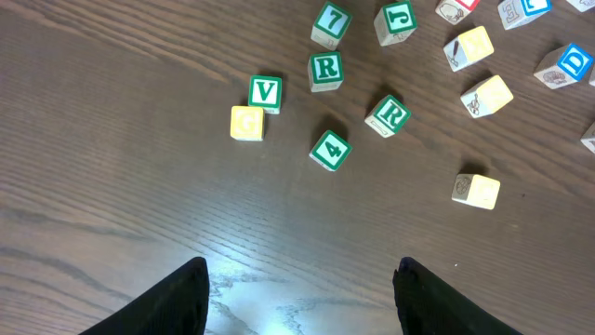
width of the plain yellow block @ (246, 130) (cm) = 3
